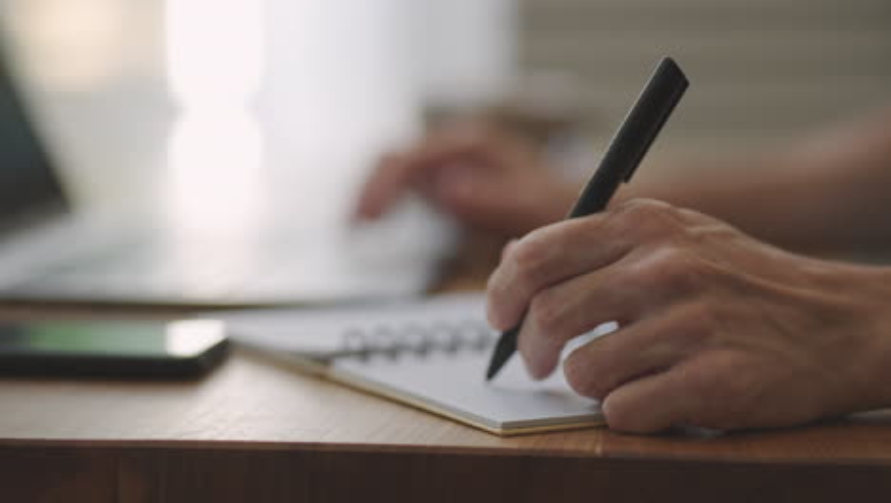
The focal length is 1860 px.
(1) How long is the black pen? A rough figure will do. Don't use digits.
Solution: Five inches.
